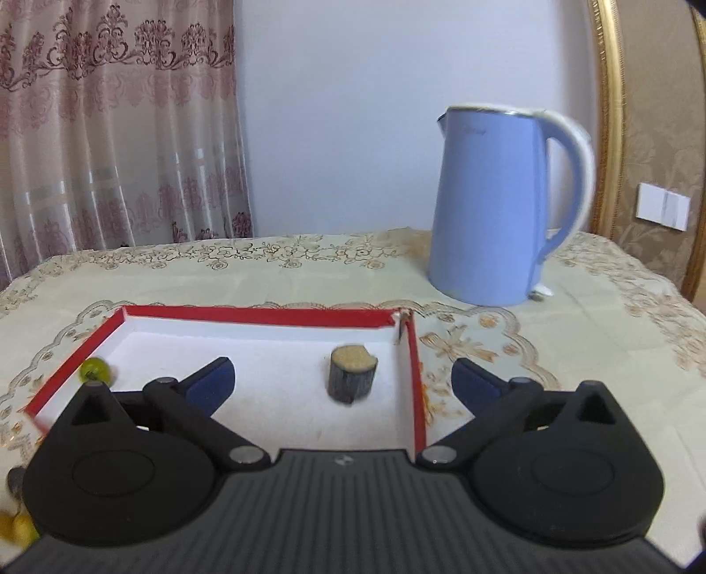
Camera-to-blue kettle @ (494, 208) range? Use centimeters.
32.5 centimetres.
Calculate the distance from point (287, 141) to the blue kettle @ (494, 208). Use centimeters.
99.2 centimetres.
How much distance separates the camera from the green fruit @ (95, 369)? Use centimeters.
22.6 centimetres.
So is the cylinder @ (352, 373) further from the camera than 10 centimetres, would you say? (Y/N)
Y.
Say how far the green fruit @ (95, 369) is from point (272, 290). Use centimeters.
24.0 centimetres.
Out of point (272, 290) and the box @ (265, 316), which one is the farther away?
Point (272, 290).
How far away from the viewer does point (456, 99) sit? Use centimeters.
84.7 centimetres.
